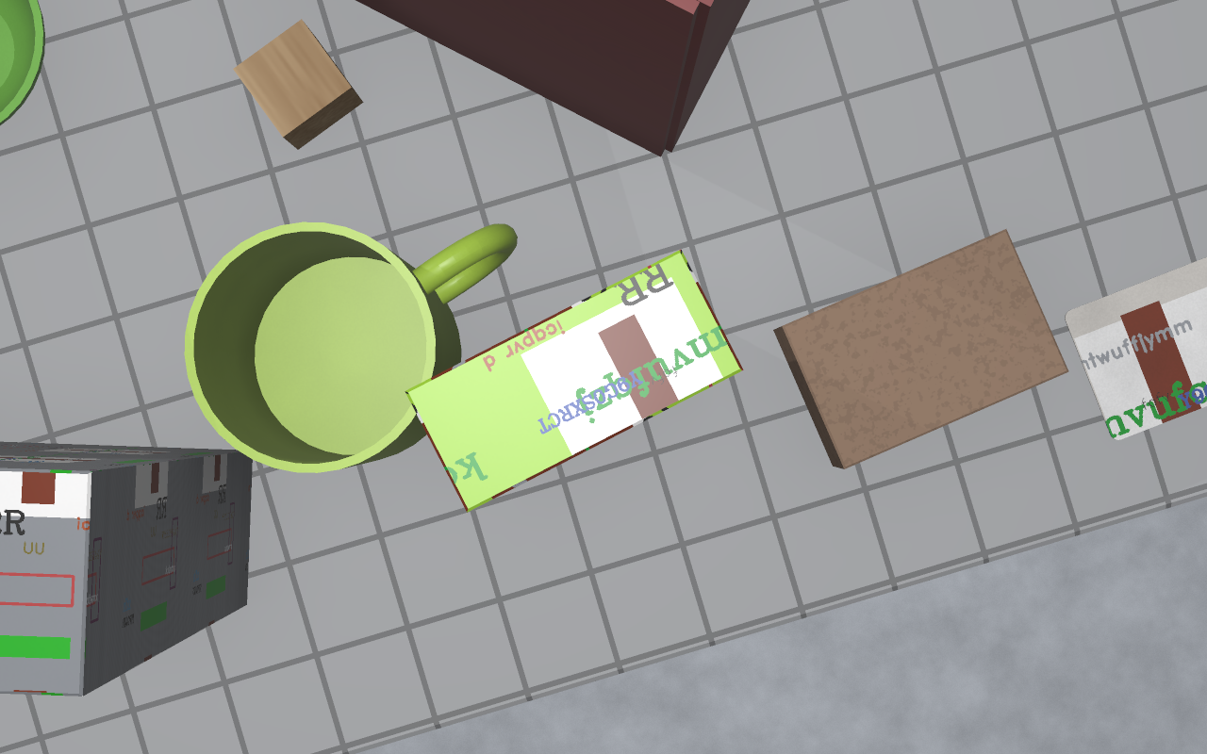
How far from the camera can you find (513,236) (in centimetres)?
59.9

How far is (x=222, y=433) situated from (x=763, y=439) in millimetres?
214

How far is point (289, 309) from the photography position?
66.0 centimetres

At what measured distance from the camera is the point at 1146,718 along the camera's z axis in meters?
1.54

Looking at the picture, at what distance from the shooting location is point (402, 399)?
0.66 meters

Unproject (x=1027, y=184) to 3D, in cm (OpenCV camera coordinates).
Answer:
(16.5, -7.5, 66.5)

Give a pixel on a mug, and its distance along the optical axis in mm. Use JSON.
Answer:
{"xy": [327, 341], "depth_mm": 660}

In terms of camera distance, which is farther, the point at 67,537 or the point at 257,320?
the point at 257,320

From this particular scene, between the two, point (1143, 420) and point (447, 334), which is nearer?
point (447, 334)

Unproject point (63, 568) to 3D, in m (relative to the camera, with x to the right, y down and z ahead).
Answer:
(-0.143, 0.051, 0.453)

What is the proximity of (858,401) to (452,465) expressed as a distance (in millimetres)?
210

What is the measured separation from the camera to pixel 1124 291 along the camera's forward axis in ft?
2.18

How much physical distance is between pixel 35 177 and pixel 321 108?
12.3cm

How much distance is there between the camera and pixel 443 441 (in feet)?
1.54

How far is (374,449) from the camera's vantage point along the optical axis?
1.840 feet

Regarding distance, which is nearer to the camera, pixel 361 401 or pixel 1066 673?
pixel 361 401

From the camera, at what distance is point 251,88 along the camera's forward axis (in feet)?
2.08

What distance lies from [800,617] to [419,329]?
0.609 ft
